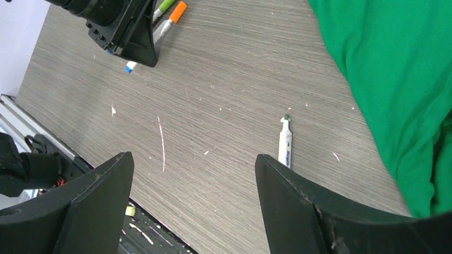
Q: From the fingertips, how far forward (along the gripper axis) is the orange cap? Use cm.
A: 30.8cm
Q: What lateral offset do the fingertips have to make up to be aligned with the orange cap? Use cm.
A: 2.0cm to the left
